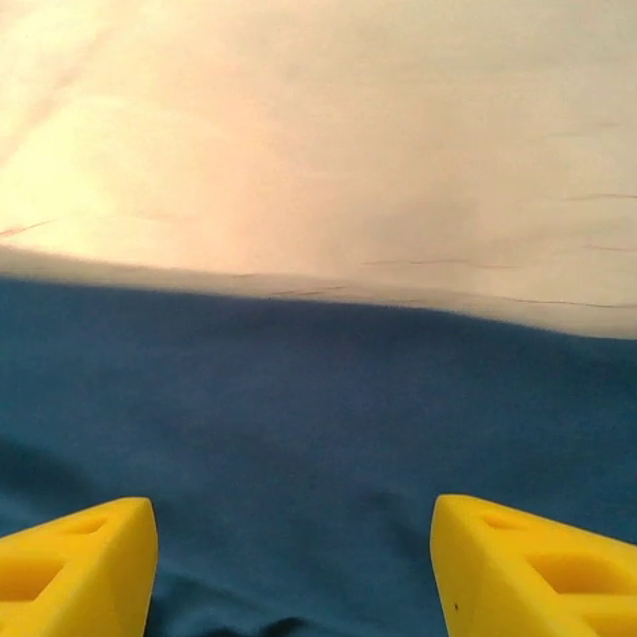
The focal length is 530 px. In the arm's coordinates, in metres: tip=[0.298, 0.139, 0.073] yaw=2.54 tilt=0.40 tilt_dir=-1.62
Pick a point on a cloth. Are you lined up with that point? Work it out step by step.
Cloth: pixel (290, 404)
Spot straight below the gripper: (335, 427)
Offset right in the picture ≈ -0.013 m
Offset up in the picture ≈ 0.006 m
Picture right, in the arm's axes = (cos(yaw), sin(yaw)) = (cos(2.54), sin(2.54)) = (-0.824, 0.566)
Picture up, in the arm's axes = (-sin(yaw), cos(yaw)) = (-0.566, -0.824)
Move = offset right × picture right + offset up × picture up = -0.013 × (-0.824, 0.566) + 0.006 × (-0.566, -0.824) = (0.007, -0.012) m
New position = tip + move = (0.298, 0.139) + (0.007, -0.012) = (0.305, 0.127) m
Length of the move = √(0.007² + (-0.012)²) = 0.014 m
Lined up (within 0.02 m)? 0.014 < 0.02, so yes
